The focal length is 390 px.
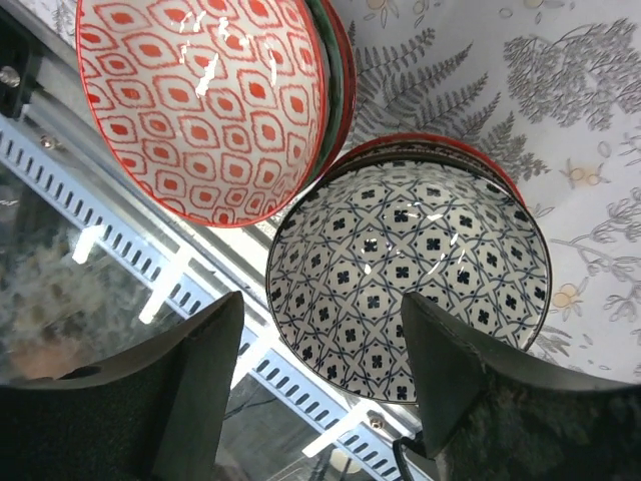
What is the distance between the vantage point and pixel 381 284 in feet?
0.709

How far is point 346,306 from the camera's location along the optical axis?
21.2 centimetres

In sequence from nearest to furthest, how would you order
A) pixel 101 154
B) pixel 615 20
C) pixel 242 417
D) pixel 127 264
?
pixel 615 20 < pixel 101 154 < pixel 127 264 < pixel 242 417

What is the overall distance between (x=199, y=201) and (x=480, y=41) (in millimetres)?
173

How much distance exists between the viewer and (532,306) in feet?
0.527

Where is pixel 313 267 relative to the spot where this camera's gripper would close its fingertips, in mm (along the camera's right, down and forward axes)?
(-4, -7, 50)

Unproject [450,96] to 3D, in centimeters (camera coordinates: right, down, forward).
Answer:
(7.3, -8.6, 22.6)

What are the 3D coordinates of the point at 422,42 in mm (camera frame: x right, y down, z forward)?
(56, -115, 220)

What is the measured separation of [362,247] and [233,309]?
0.322 ft

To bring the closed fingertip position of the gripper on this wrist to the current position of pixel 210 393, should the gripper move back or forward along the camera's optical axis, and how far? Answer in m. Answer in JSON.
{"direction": "back", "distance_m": 0.046}

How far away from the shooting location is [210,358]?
0.103 meters

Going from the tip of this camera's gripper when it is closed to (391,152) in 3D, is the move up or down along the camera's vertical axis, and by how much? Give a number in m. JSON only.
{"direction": "up", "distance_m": 0.057}

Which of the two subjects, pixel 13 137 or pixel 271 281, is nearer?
pixel 271 281

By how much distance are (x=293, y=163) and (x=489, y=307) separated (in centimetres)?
11.4

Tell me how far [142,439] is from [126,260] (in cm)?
30.8

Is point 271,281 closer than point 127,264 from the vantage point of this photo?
Yes

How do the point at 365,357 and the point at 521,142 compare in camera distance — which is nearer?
the point at 365,357

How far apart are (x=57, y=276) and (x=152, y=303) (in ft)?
0.351

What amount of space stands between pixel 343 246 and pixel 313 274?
0.022m

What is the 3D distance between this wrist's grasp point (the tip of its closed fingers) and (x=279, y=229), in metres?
0.031

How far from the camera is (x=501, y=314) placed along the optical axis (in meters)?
0.176

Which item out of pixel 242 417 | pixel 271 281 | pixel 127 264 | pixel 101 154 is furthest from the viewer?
pixel 242 417

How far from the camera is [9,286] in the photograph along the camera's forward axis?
397 millimetres

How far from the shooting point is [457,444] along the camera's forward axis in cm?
8.5

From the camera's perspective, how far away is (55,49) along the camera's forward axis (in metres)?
0.288

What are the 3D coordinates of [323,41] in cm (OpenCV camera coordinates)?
(0.0, -7.7, 14.8)

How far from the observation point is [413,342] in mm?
126
